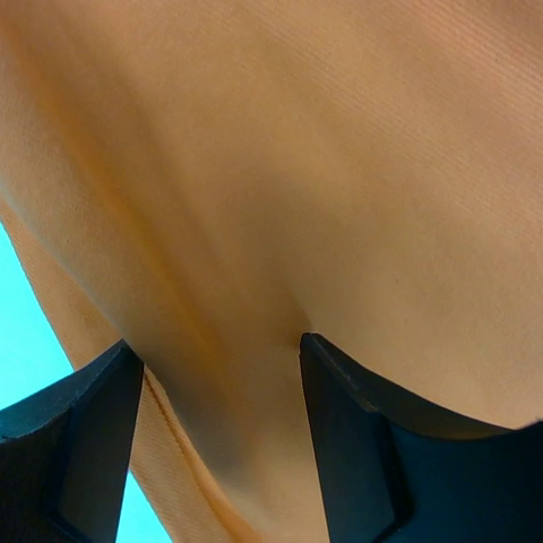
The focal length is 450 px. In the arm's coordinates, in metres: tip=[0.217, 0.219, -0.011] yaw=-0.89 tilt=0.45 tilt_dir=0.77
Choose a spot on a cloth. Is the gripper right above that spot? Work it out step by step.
Cloth: pixel (221, 180)
Where the gripper would land: (218, 344)
Offset right in the image ≈ 0.001 m
Offset up in the image ≈ 0.054 m
Image right, in the arm's axes = (cos(yaw), sin(yaw)) = (cos(-0.89), sin(-0.89)) = (0.629, -0.777)
Image up, in the arm's axes = (-sin(yaw), cos(yaw)) = (0.777, 0.629)
Move = offset right * image right + offset up * image up = 0.001 * (0.629, -0.777) + 0.054 * (0.777, 0.629) = (0.043, 0.033) m
New position = tip + move = (0.217, 0.219) + (0.043, 0.033) = (0.260, 0.252) m
Length of the move = sqrt(0.043^2 + 0.033^2) = 0.054 m
Lined up (within 0.02 m)? 0.054 >= 0.02, so no
